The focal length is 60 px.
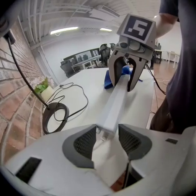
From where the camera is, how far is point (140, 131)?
0.06 meters

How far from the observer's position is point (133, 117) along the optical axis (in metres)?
0.13

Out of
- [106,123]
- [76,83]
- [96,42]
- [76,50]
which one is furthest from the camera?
[96,42]

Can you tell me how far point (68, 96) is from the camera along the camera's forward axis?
1.063 feet

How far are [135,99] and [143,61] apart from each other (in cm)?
11.6

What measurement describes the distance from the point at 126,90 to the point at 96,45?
5.34m

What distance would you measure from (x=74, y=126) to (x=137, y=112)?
189mm

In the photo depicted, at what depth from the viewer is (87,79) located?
41.9cm

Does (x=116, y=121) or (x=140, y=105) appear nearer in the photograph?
(x=116, y=121)

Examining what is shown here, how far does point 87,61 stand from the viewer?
7.356 ft

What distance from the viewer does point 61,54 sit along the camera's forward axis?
2.71m

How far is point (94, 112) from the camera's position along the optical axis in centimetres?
18.4

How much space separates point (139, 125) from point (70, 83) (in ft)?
1.79

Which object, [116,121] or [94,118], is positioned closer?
[116,121]

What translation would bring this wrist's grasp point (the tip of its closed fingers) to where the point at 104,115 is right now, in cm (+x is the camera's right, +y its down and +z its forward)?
(-1.1, -1.4, 0.5)

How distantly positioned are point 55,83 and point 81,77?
136.89 inches

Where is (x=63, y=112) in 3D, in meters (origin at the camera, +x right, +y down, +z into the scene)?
(-0.154, 0.063, 0.236)

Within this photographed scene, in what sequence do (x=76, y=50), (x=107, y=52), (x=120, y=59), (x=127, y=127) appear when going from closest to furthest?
1. (x=127, y=127)
2. (x=120, y=59)
3. (x=107, y=52)
4. (x=76, y=50)

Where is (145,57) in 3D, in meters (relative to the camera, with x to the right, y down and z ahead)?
(0.112, -0.098, 0.092)

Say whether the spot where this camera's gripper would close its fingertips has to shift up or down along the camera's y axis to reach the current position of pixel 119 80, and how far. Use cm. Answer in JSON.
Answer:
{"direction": "up", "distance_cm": 10.3}

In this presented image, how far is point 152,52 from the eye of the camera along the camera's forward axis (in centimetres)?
7.7

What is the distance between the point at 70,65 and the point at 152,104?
11.455ft

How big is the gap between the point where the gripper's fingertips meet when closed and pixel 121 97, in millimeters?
62

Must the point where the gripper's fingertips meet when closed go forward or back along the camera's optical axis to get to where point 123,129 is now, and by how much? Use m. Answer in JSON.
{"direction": "back", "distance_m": 0.025}

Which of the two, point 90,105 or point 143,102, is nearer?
point 143,102

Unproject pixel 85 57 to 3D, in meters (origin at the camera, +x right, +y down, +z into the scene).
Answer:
(-0.936, -2.829, 3.631)

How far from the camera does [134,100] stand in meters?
0.16
